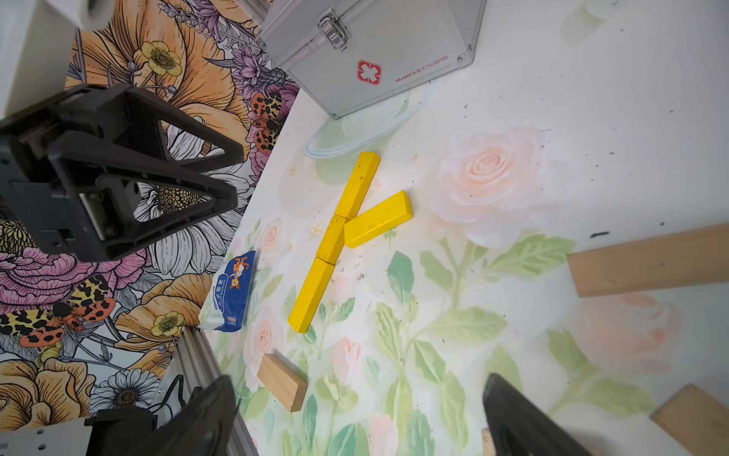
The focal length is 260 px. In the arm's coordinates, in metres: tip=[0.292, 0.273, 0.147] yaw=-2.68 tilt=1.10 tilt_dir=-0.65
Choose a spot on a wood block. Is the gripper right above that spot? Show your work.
Wood block: at (649, 265)
Where the gripper would land: (484, 381)
Gap right in the picture ≈ 0.106 m
Gap up in the picture ≈ 0.058 m
Picture right, in the arm's axes = (cos(yaw), sin(yaw)) = (cos(-2.68), sin(-2.68)) = (-0.895, -0.445)
Picture up, in the arm's axes = (-sin(yaw), cos(yaw)) = (0.445, -0.895)
Move = gap right * picture right + gap up * picture up = 0.106 * (-0.895, -0.445) + 0.058 * (0.445, -0.895) = (-0.069, -0.099) m
Goal = tip + move = (0.292, 0.273) + (-0.069, -0.099) = (0.223, 0.174) m
Length of the move = sqrt((-0.069)^2 + (-0.099)^2) = 0.121 m
Lined up (within 0.02 m)? 0.121 >= 0.02, so no
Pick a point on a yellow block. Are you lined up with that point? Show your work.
Yellow block: at (391, 212)
Where the gripper would land: (484, 381)
Gap right in the picture ≈ -0.065 m
Gap up in the picture ≈ 0.156 m
Picture right, in the arm's axes = (cos(yaw), sin(yaw)) = (cos(-2.68), sin(-2.68)) = (-0.895, -0.445)
Picture up, in the arm's axes = (-sin(yaw), cos(yaw)) = (0.445, -0.895)
Move = gap right * picture right + gap up * picture up = -0.065 * (-0.895, -0.445) + 0.156 * (0.445, -0.895) = (0.128, -0.111) m
Goal = tip + move = (0.292, 0.273) + (0.128, -0.111) = (0.420, 0.162) m
Length of the move = sqrt(0.128^2 + (-0.111)^2) = 0.169 m
Lined up (within 0.02 m)? 0.169 >= 0.02, so no
